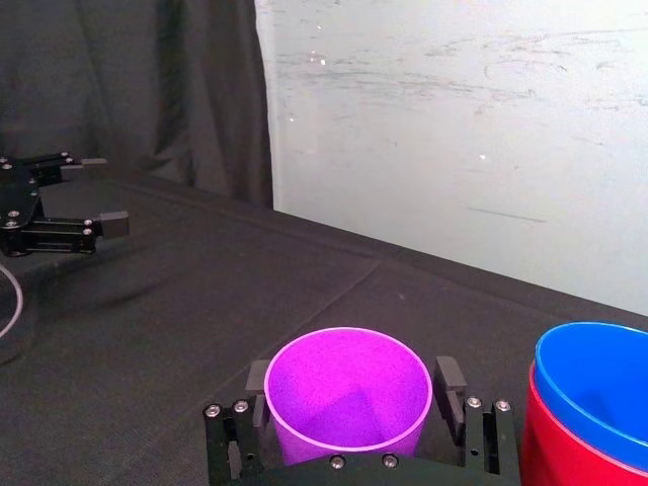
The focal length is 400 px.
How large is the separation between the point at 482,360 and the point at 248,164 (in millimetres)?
692

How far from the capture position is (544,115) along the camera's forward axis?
0.564 meters

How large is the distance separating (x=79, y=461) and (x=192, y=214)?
1.197 ft

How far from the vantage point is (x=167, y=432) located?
22.7 cm

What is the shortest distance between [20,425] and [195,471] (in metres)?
0.115

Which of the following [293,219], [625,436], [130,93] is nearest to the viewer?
[625,436]

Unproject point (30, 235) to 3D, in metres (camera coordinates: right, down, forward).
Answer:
(-0.195, -0.009, 0.259)

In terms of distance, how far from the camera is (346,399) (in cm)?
18.6

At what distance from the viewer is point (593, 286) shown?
605mm

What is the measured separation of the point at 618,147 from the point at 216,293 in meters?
0.545

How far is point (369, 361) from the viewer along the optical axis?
181 mm

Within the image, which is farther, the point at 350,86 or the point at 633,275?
the point at 350,86

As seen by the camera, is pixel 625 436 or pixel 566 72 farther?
pixel 566 72

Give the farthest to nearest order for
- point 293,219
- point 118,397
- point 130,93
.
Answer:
point 130,93
point 293,219
point 118,397

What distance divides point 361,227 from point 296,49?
371mm

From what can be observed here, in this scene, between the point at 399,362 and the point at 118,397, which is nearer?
the point at 399,362

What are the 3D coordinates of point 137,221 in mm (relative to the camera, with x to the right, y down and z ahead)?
(-248, -37, 517)

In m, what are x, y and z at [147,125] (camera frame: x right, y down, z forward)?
(-0.339, -0.234, 0.744)

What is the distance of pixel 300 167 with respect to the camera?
0.866m

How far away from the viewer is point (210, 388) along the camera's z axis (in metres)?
0.257

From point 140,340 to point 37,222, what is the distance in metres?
0.108

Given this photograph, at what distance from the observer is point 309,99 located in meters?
0.790

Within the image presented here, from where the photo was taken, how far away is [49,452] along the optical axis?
216 millimetres
